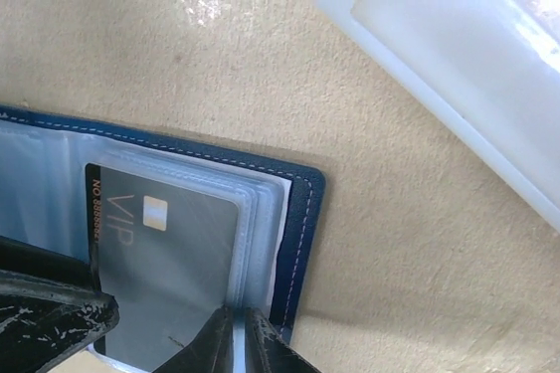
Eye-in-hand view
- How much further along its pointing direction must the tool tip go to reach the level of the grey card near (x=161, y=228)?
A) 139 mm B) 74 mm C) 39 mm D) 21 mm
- D)
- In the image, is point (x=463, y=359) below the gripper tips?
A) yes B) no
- A)
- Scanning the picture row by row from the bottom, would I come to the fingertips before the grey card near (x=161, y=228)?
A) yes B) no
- A)
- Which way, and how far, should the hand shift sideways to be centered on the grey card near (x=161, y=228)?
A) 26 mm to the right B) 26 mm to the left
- B)
